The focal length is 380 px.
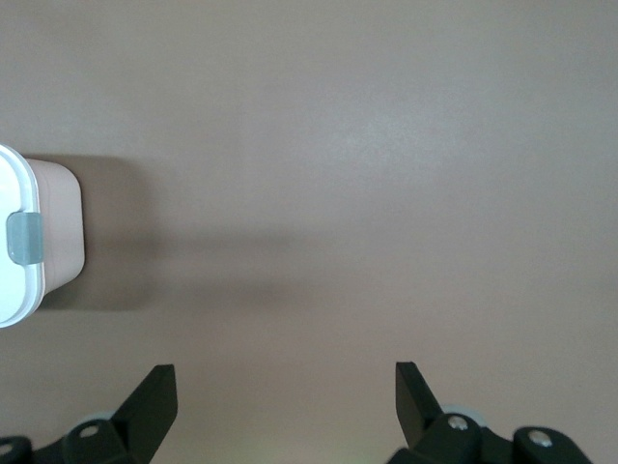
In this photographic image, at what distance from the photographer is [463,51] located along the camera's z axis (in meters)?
0.554

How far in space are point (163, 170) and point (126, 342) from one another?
0.305 meters

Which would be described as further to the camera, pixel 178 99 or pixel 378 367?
pixel 378 367

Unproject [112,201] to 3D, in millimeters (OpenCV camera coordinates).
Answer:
(-325, -52, 606)

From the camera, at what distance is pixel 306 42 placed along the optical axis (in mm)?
560

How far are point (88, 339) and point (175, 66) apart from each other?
18.97 inches

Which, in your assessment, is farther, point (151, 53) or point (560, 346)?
point (560, 346)

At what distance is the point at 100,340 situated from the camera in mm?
643

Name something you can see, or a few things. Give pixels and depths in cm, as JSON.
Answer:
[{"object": "box", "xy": [58, 232], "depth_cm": 53.0}]

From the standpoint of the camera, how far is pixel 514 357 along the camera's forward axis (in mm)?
621

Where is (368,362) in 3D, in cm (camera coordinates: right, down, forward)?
(9.6, 21.7, 63.1)

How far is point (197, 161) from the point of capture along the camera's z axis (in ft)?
1.944

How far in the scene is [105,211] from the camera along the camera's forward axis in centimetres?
60.9

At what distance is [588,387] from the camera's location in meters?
0.624

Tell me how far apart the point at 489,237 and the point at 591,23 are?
34.0cm

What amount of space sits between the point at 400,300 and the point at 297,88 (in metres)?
0.373

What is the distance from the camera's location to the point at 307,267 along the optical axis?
611 mm
